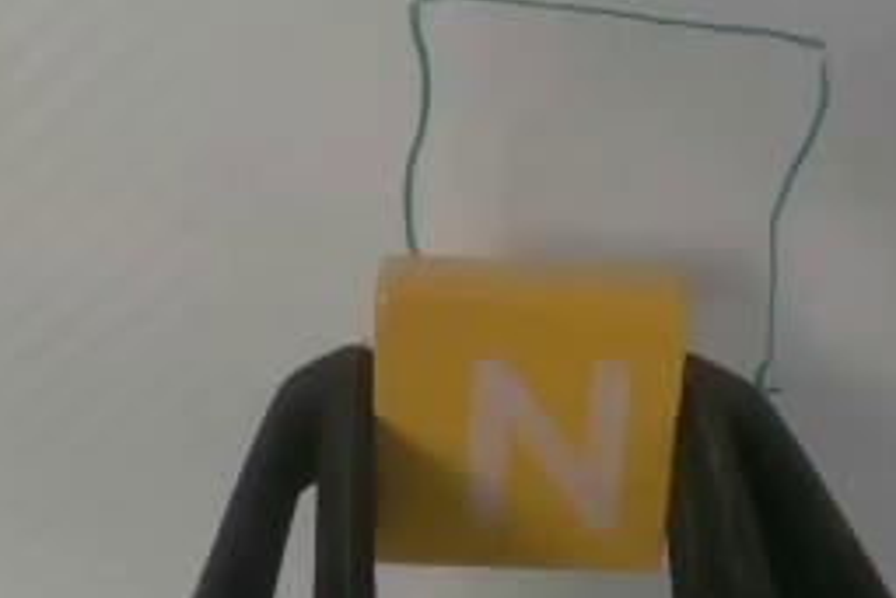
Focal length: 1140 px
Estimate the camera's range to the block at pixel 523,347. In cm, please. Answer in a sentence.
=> It's about 11.6 cm away.
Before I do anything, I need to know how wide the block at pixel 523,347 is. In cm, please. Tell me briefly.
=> Roughly 3.1 cm.
